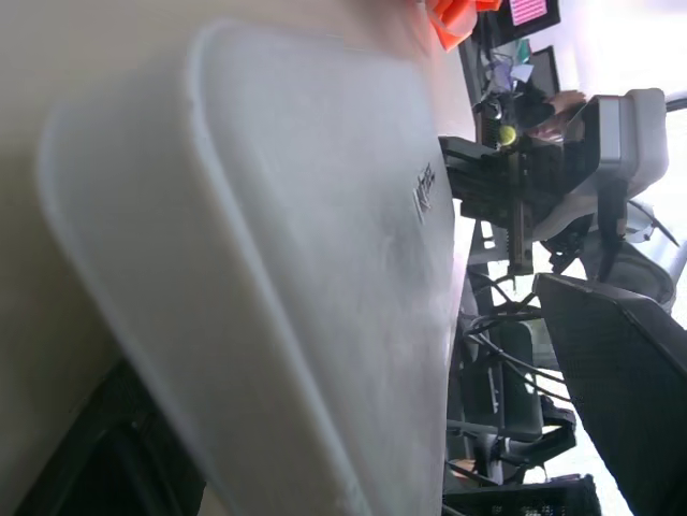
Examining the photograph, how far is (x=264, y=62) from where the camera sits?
0.06 metres

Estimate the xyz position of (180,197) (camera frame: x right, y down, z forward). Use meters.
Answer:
(-0.019, -0.008, 0.050)

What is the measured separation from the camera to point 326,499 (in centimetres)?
6.1

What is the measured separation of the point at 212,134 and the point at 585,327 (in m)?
0.07

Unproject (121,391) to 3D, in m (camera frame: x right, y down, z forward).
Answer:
(-0.033, 0.020, 0.063)

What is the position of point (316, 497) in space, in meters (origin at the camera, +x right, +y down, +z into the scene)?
(-0.004, 0.035, 0.061)

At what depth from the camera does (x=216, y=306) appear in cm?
5.4

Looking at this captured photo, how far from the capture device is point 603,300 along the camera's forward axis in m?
0.07

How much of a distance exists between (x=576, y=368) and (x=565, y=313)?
0.037 ft

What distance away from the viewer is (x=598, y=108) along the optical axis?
0.18 meters

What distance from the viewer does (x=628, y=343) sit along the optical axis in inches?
2.63

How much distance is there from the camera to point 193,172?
1.95 inches

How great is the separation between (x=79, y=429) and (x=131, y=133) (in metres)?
0.04

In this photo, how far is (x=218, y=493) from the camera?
2.54 inches

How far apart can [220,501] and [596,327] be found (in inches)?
2.77

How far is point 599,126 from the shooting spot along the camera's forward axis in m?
0.18

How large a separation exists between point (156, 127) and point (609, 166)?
193mm
